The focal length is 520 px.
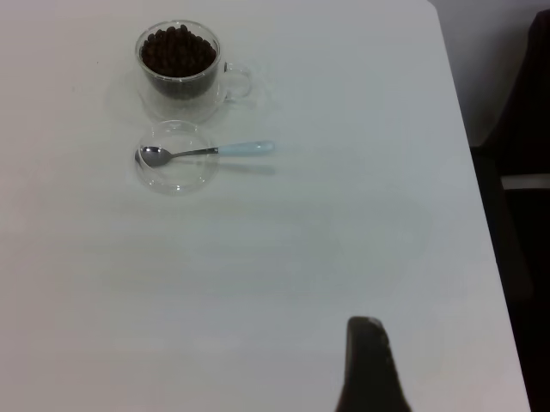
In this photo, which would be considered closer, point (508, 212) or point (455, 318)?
point (455, 318)

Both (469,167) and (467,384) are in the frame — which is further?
(469,167)

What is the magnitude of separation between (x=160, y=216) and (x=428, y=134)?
1.027 ft

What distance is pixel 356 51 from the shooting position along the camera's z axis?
657 millimetres

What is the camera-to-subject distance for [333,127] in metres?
0.593

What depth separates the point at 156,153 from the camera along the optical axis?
557 mm

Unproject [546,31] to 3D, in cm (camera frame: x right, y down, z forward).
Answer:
(39.3, -25.6, 74.8)

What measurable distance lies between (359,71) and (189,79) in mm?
225

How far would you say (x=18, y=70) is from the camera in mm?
604

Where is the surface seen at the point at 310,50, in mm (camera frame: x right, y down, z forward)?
(50, -200, 653)

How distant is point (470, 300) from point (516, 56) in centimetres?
57.0

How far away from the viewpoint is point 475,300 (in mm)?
498

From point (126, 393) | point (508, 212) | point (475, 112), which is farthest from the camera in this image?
point (475, 112)

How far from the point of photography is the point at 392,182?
0.560 meters

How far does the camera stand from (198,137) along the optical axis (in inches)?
22.53

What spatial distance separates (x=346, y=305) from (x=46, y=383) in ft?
0.874

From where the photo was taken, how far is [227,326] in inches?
18.51

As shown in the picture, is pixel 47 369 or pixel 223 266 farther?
pixel 223 266

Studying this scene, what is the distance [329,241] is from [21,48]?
1.408 feet

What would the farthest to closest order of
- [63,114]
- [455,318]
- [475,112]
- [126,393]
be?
[475,112], [63,114], [455,318], [126,393]

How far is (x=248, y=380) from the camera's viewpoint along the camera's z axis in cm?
44.8

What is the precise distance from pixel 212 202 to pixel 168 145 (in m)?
0.085

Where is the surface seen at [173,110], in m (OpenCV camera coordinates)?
(-0.107, -0.111, 0.579)
